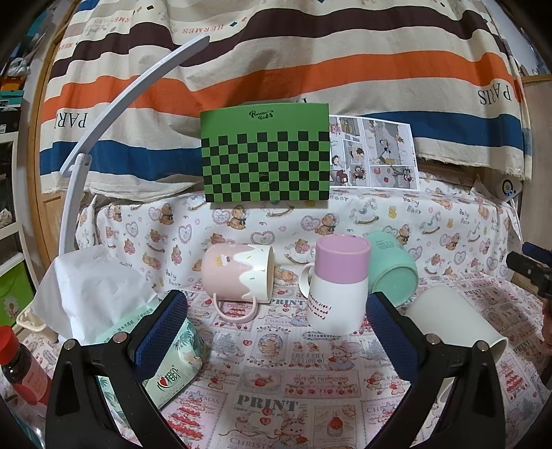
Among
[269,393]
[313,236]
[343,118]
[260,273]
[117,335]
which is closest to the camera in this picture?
[117,335]

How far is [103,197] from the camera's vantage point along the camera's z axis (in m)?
0.330

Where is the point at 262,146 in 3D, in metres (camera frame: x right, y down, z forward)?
(-0.016, -0.108, 0.258)

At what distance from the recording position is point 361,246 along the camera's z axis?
0.216 metres

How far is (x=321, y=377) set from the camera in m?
0.167

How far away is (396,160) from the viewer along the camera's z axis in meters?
0.372

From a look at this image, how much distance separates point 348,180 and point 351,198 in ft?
0.319

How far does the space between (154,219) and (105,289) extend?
0.673 feet

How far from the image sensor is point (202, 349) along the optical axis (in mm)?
183

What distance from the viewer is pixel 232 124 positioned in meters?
0.249

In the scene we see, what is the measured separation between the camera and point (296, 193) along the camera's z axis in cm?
27.8

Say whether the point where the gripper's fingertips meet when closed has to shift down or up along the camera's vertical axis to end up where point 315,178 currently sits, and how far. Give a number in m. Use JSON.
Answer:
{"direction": "up", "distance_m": 0.103}

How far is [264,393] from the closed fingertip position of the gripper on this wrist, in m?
0.116

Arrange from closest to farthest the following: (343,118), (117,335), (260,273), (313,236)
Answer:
(117,335)
(260,273)
(313,236)
(343,118)

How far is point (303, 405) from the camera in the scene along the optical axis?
13.7 centimetres

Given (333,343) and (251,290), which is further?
(251,290)

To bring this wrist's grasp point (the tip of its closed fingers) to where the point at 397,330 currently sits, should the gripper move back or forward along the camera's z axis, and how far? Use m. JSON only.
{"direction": "back", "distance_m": 0.060}

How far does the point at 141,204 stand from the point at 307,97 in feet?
1.262

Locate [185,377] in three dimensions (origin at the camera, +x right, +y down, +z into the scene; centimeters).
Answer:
(-8.4, 13.7, 14.9)

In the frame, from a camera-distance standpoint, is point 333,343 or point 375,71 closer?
point 333,343

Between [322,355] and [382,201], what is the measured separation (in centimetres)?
23.0

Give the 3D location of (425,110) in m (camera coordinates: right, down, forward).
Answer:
(0.321, -0.257, 0.313)

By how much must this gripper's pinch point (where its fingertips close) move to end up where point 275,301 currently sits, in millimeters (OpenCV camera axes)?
(1, 69, 170)

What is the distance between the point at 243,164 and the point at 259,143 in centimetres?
3.6

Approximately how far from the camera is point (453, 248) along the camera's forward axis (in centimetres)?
30.1

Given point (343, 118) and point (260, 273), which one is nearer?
point (260, 273)

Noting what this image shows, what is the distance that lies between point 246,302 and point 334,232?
0.164 m
